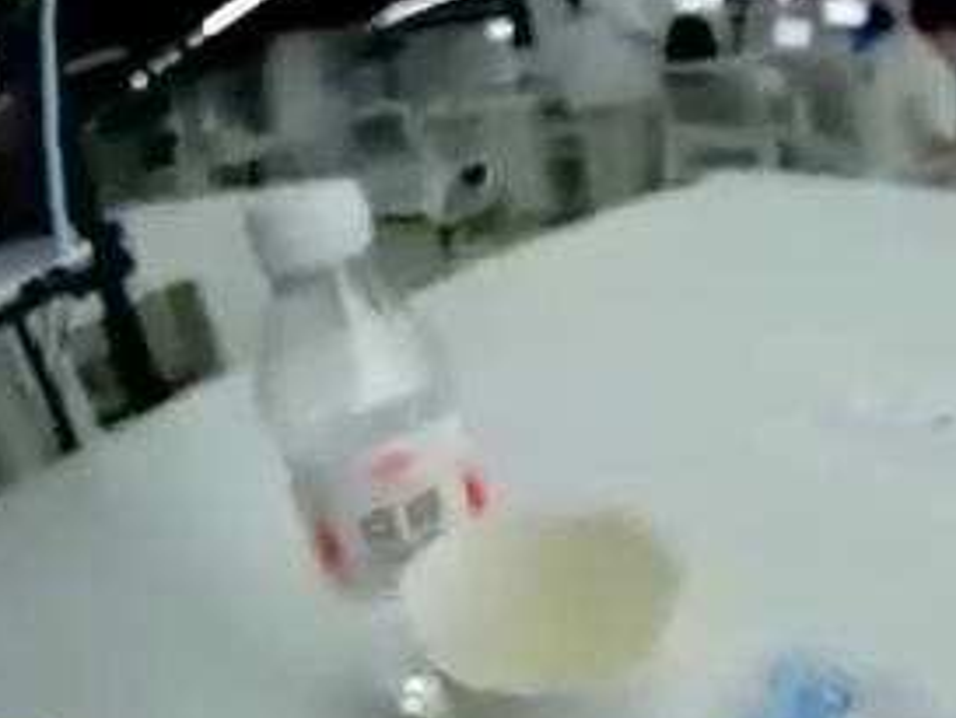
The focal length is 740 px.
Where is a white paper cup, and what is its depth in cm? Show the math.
Pixel: (534, 611)
Edges: (448, 707), (672, 608)
Apparent size = √((672 − 448)² + (707 − 608)²) = 245 px
Real size ≈ 5.7 cm
Distance from the camera = focal length × real size / apparent size = 740 × 5.7 / 245 = 17.2 cm
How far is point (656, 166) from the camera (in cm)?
290.2
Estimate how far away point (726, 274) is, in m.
0.591
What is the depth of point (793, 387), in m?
0.401
